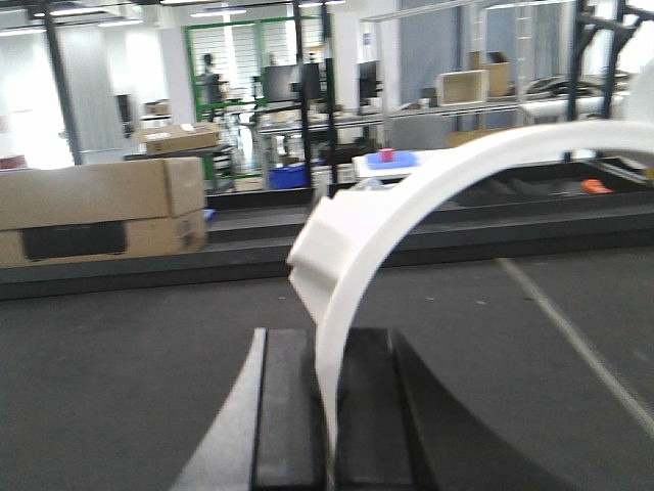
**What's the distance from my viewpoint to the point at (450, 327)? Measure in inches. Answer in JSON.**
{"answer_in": 33.6}

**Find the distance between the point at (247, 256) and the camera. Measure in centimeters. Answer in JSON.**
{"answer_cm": 108.9}

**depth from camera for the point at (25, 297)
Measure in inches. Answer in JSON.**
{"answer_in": 44.8}

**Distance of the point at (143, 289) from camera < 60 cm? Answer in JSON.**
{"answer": false}

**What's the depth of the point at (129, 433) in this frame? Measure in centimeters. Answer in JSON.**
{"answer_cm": 68.2}

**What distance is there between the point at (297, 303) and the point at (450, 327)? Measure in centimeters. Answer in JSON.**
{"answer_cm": 30.0}

